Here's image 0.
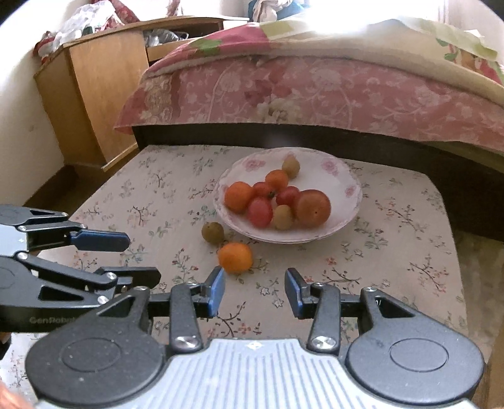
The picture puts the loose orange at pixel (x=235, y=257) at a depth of 22.6 centimetres.
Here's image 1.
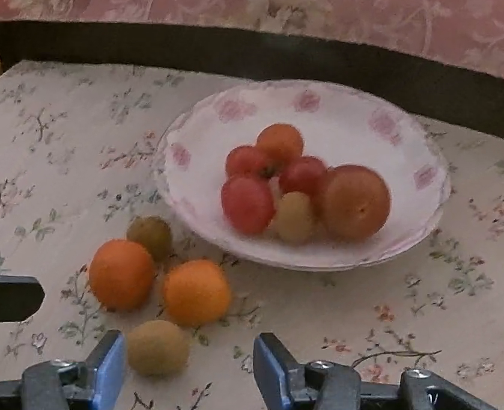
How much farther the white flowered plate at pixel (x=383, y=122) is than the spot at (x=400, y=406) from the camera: 23.0 centimetres.
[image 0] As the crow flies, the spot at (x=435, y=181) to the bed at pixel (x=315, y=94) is 25.3 centimetres.
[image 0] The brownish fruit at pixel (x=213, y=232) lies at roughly 26.2 centimetres from the camera.
